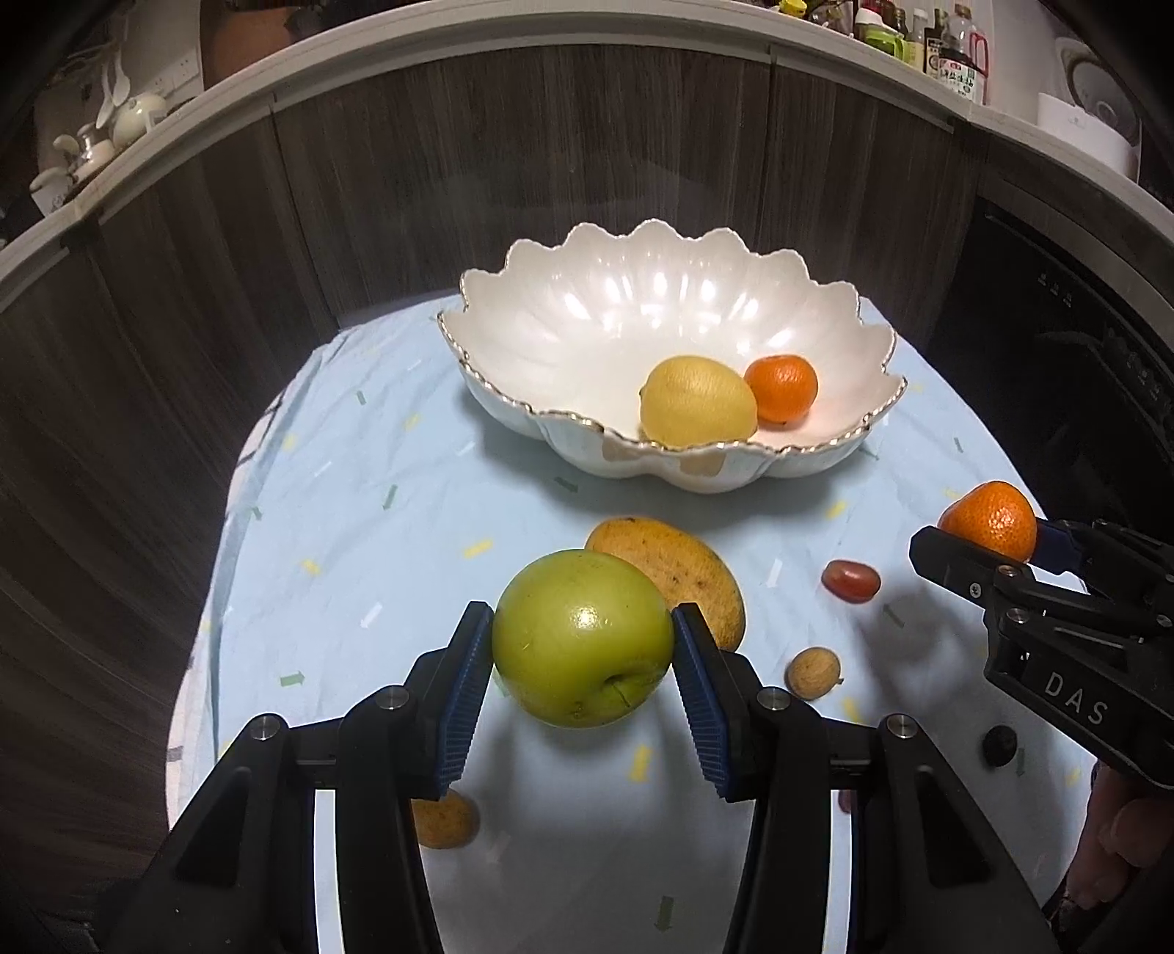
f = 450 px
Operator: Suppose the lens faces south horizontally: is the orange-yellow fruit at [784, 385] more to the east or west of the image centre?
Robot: west
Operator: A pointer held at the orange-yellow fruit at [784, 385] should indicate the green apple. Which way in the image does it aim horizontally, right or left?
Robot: left
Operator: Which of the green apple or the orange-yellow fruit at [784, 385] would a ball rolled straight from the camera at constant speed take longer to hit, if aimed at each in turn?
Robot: the orange-yellow fruit
